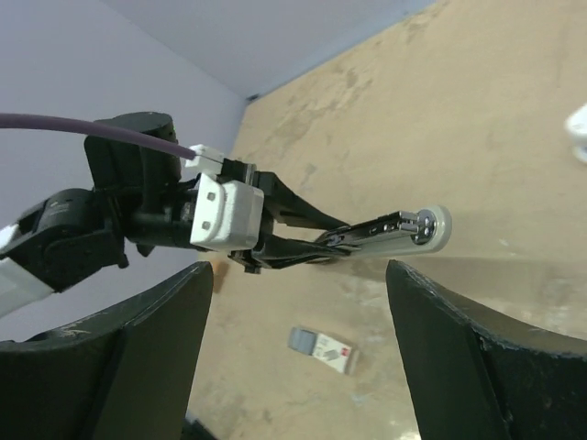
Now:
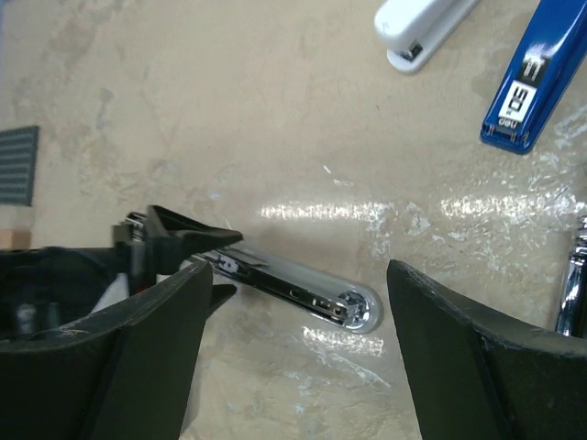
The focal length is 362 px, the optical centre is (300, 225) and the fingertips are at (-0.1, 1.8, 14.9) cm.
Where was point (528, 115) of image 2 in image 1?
out of view
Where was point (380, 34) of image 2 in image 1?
[571, 134]
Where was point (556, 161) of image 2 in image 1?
out of view
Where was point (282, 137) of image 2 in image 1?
[461, 212]
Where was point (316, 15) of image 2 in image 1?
[507, 117]
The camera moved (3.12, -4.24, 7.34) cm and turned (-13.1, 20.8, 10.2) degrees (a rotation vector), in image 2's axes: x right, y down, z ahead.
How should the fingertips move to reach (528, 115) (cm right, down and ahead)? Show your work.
In image 1: out of view, so can't triangulate
Estimated depth: about 19.9 cm
Right of the camera: about 12.7 cm
Down from the camera: about -6.2 cm
From the fingertips = (right, down, depth) - fingertips = (12.7, -6.2, 19.9) - (-0.1, 1.8, 14.9) = (12.8, -8.0, 5.0) cm
Is that point where the fingertips would close? no
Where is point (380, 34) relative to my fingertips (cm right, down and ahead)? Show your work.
In image 1: (571, 134)
Lens distortion: small, but the parallax is too slight for a reliable depth
Estimated depth: about 23.4 cm
Right of the camera: about 5.2 cm
Down from the camera: about -12.5 cm
From the fingertips = (right, down, depth) - fingertips = (5.2, -12.5, 23.4) - (-0.1, 1.8, 14.9) = (5.3, -14.3, 8.5) cm
Is that point where the fingertips would close? no
